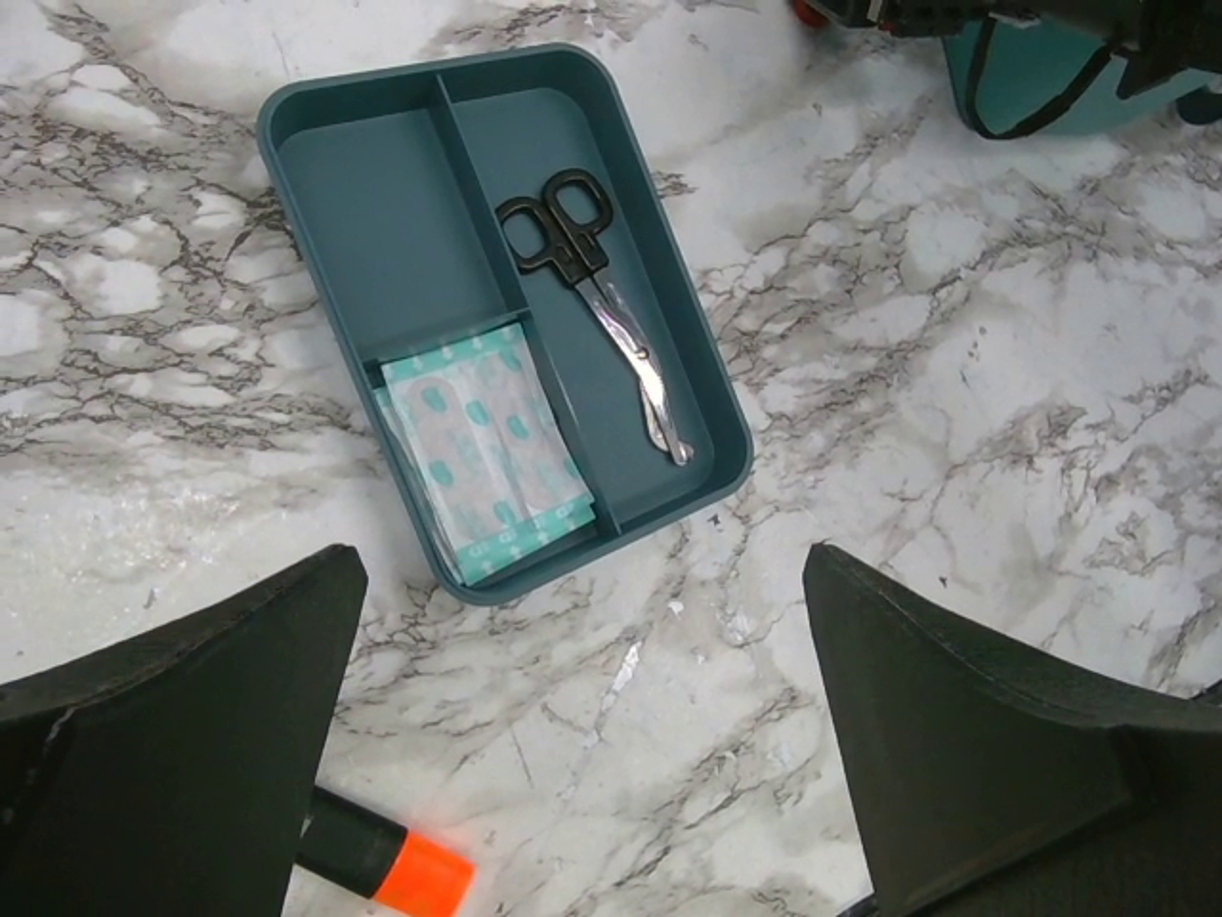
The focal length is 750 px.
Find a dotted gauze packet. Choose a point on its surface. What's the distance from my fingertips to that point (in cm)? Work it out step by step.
Where the fingertips would meet: pixel (583, 562), depth: about 14.9 cm
Dotted gauze packet: pixel (506, 491), depth: about 32.1 cm
Forward = object depth - fingertip depth = 32.1 - 14.9 = 17.2 cm
Right of the fingertips: about -4.1 cm
Down from the fingertips: about -0.9 cm
Distance = sqrt(forward^2 + right^2 + down^2) = sqrt(17.2^2 + (-4.1)^2 + (-0.9)^2) = 17.7 cm
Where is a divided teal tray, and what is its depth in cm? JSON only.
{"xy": [392, 163], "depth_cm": 32.2}
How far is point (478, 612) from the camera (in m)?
0.320
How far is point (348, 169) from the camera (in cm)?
31.5
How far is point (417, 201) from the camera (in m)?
0.325
